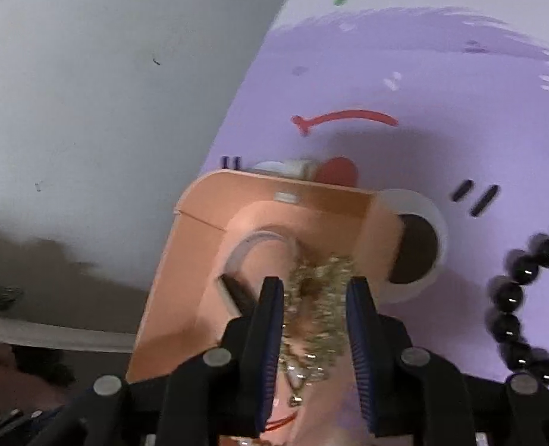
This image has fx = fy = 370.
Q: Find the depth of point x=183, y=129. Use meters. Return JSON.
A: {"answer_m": 0.839}
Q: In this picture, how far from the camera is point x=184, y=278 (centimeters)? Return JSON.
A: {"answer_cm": 24.4}
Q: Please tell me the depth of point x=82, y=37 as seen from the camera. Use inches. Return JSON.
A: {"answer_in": 23.1}
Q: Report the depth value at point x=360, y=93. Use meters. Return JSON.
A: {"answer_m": 0.241}
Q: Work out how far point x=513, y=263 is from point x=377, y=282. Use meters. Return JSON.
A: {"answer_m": 0.072}
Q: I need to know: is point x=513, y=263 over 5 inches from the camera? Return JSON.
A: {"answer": true}
